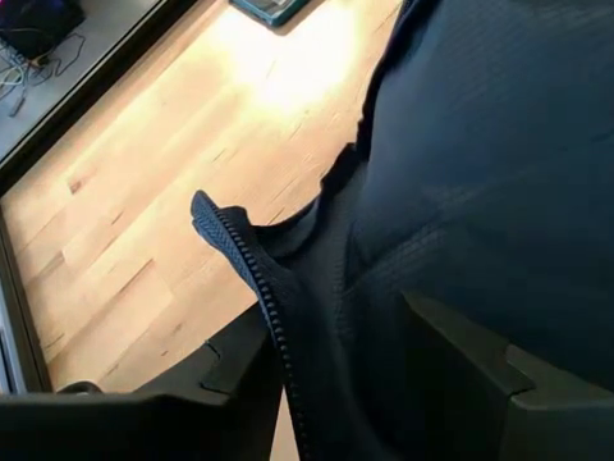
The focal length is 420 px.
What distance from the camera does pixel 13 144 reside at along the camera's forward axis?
44.1 cm

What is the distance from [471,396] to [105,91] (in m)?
0.478

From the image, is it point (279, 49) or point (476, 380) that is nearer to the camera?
point (476, 380)

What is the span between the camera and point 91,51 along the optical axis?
249.9 centimetres

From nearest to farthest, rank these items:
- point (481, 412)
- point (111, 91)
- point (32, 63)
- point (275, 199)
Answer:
point (481, 412)
point (275, 199)
point (111, 91)
point (32, 63)

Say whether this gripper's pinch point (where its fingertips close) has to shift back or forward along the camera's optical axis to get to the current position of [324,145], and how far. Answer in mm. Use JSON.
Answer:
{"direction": "forward", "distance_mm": 169}

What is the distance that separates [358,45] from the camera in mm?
307

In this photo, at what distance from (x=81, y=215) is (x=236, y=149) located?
0.160 m

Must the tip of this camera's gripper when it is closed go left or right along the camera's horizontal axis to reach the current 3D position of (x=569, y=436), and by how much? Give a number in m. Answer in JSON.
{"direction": "right", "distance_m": 0.021}

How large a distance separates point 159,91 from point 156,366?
10.36 inches

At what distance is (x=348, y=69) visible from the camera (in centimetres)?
30.1

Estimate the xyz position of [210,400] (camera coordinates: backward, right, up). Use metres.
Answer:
(-0.043, -0.010, -0.018)

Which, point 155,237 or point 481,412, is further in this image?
point 155,237

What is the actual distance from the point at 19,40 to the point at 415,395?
11.104 ft

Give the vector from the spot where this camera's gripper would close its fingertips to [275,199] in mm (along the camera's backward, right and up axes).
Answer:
(-166, -30, 41)

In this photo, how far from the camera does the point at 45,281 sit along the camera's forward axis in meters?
0.342

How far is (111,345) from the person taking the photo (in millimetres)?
280

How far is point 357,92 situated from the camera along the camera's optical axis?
0.287m

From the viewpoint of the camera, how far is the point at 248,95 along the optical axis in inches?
13.20

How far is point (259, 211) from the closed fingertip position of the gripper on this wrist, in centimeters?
17.7

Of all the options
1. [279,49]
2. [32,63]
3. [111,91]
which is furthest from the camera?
[32,63]

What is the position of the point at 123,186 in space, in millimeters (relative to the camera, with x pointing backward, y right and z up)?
(-354, -158, 38)

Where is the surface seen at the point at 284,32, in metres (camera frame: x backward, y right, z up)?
(-0.353, -0.019, 0.168)

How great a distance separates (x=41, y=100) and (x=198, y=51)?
2.645 m

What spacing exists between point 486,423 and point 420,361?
2.5 centimetres

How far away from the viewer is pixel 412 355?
0.301 ft

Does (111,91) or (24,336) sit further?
(111,91)
